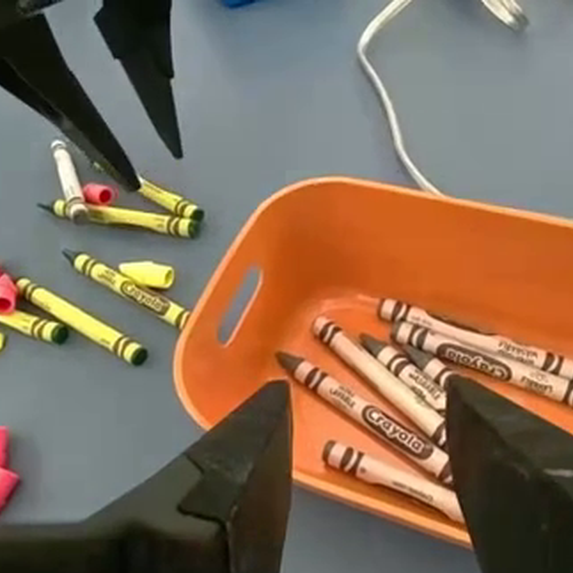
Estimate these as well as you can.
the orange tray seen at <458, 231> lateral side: right
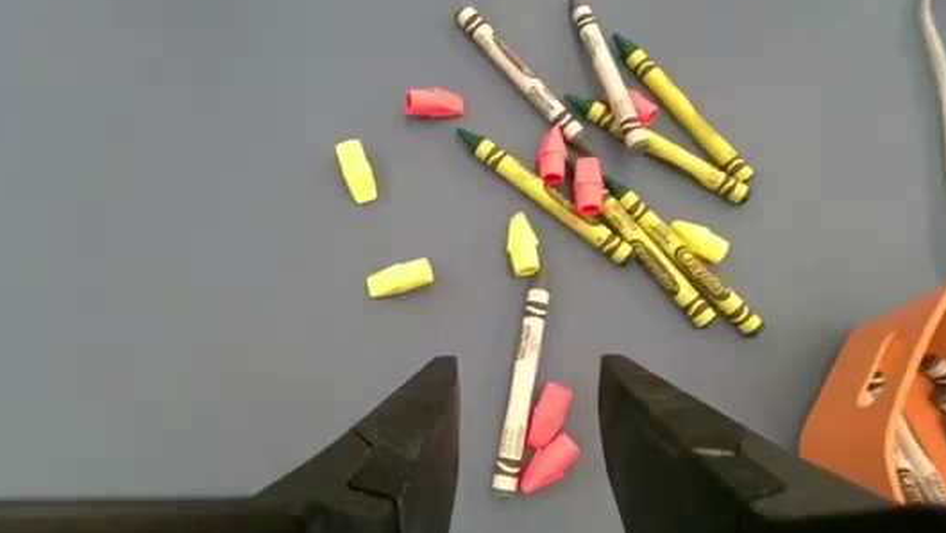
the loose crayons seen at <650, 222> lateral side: right
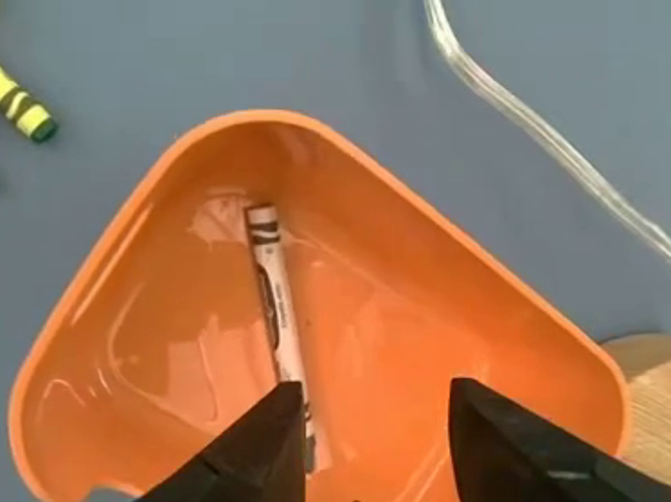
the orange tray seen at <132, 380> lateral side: left
